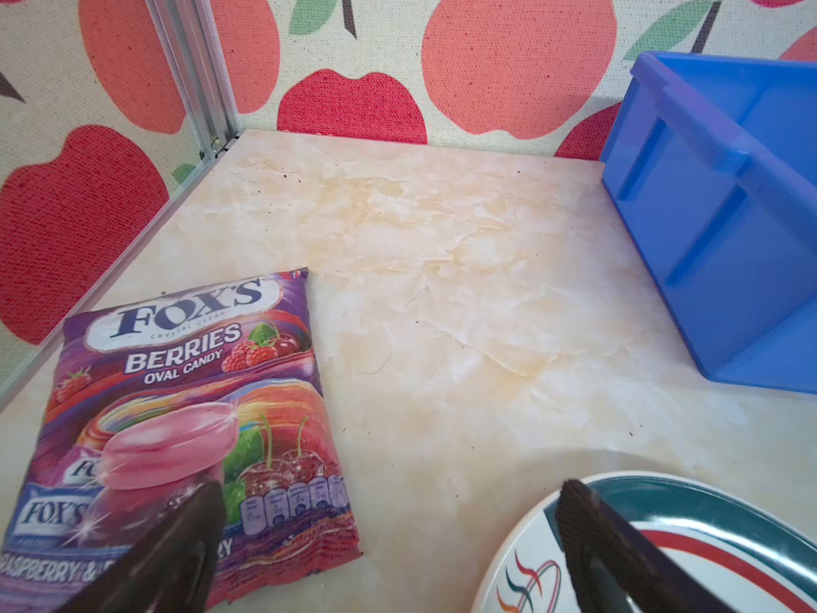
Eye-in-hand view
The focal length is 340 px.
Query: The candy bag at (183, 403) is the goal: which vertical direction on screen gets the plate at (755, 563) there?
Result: up
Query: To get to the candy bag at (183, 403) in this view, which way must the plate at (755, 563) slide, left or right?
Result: left
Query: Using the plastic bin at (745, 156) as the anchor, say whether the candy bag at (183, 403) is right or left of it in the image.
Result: left
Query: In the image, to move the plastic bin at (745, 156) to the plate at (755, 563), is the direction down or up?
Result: down
